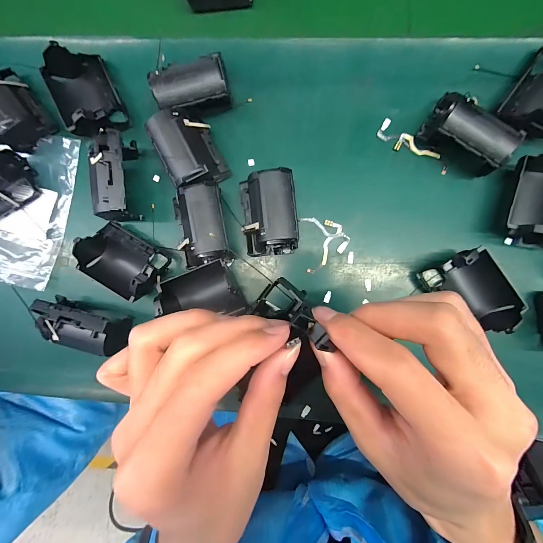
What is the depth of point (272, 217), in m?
0.235
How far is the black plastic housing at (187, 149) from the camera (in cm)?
25.8
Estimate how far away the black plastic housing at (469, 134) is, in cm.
23.9
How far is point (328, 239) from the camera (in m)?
0.266
